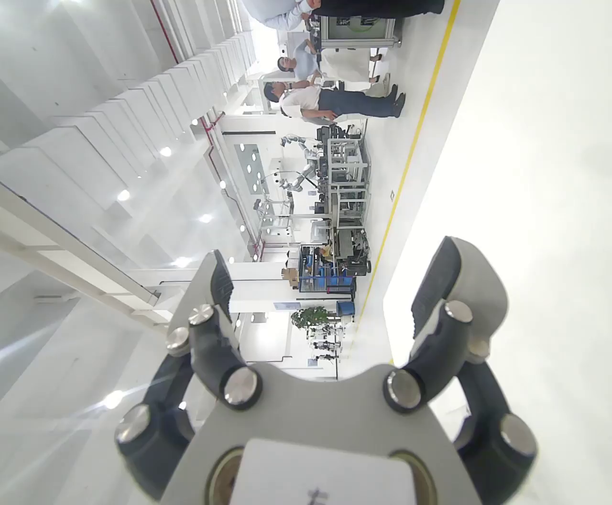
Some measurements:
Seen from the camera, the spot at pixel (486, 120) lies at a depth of 34cm.
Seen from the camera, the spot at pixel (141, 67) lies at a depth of 304cm.
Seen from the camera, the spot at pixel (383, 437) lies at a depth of 5cm.
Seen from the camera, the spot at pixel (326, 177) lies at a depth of 457cm.
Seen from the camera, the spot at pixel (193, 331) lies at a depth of 8cm.
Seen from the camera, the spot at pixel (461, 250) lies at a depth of 9cm.
